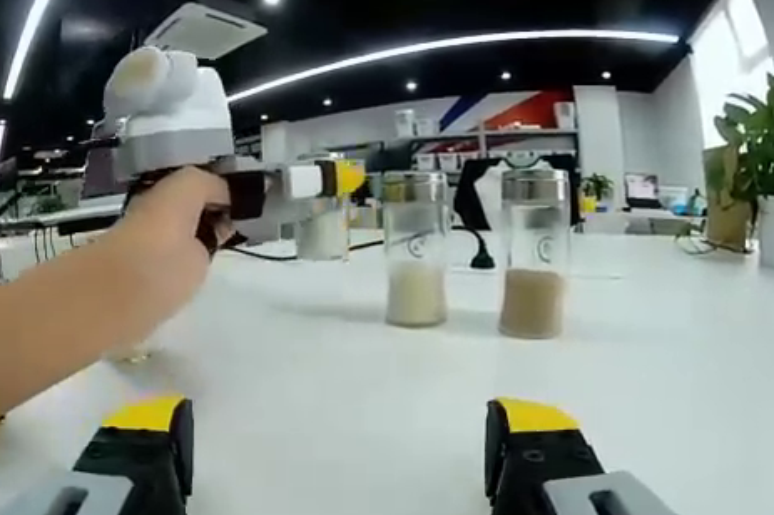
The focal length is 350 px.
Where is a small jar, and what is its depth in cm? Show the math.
Position in the image: (415, 194)
Opposite edges: (385, 249), (445, 249)
Size in pixels = 445 − 385 = 60 px
Real size ≈ 4.8 cm
Depth = focal length × real size ÷ size in pixels = 350 × 4.8 ÷ 60 = 28.0 cm
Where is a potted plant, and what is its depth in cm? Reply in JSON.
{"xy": [597, 186], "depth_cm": 236.5}
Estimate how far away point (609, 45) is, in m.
2.99
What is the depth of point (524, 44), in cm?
359.2
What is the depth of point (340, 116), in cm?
551.1
